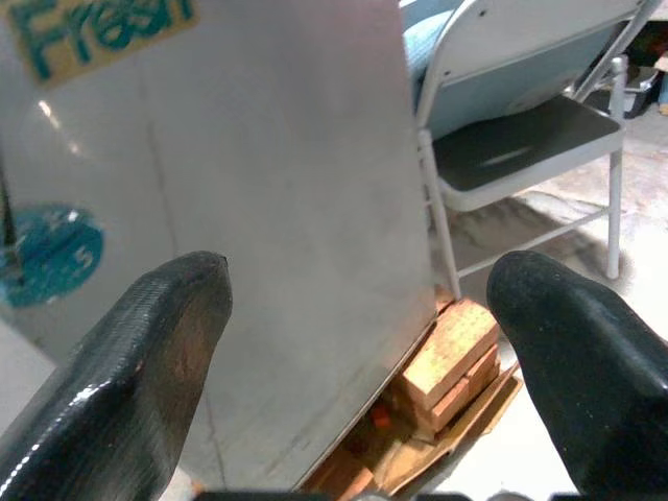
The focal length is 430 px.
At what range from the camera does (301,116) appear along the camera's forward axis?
1.290ft

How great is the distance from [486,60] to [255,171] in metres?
0.435

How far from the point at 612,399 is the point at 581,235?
1169 mm

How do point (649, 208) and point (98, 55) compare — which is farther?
point (649, 208)

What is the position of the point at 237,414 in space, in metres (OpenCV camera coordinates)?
(-0.105, 0.176, 0.449)

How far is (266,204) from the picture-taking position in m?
0.392

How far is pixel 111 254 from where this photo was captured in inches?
11.78

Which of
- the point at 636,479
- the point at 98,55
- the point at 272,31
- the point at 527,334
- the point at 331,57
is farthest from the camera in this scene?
the point at 331,57

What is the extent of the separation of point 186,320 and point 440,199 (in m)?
0.737

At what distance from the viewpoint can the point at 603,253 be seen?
101.9 cm

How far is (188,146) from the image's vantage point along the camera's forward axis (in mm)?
318

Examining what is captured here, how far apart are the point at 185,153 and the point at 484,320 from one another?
619mm

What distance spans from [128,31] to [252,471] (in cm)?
46.7

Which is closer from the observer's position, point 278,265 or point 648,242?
point 278,265

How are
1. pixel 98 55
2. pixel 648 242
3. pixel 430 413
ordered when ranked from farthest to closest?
pixel 648 242 → pixel 430 413 → pixel 98 55

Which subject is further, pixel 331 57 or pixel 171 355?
pixel 331 57

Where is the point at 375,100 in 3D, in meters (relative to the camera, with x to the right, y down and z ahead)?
(0.043, -0.162, 0.461)

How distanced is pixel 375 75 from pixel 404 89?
0.178ft

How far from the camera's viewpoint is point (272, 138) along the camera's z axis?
37.6 cm

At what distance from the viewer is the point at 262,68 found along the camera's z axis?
0.346 metres

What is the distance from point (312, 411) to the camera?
55.5 centimetres

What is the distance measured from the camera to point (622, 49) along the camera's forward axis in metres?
0.762

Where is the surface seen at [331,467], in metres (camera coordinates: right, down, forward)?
(-0.008, 0.390, 0.754)
